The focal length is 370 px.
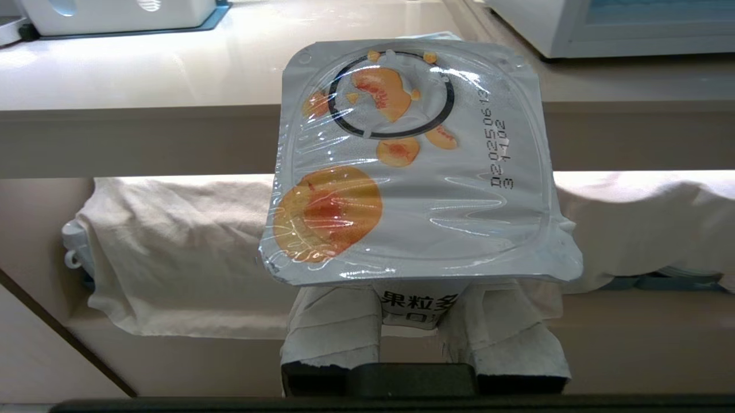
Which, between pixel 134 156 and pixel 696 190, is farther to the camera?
pixel 696 190

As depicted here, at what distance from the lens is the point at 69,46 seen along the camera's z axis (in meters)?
0.613

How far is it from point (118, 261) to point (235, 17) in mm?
550

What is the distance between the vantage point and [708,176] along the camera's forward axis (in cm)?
67.7

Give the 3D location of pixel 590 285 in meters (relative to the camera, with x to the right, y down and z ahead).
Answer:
(0.461, 0.161, 0.770)

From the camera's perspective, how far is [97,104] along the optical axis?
43.9 centimetres

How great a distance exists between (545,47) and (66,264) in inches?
36.69

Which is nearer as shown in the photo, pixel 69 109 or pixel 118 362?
pixel 69 109

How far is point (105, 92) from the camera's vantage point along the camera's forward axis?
46.1 centimetres

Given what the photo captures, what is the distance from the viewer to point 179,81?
1.573 ft

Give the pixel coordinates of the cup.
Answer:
[413, 167]

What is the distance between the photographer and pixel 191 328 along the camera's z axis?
778 mm

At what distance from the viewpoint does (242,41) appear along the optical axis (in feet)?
1.976

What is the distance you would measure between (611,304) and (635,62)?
523mm

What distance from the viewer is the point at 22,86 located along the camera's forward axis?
488 millimetres

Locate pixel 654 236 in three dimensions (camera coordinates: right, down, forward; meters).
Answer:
(0.545, 0.054, 0.701)

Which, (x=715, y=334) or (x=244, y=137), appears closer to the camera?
(x=244, y=137)

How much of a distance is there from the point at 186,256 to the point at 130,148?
358mm
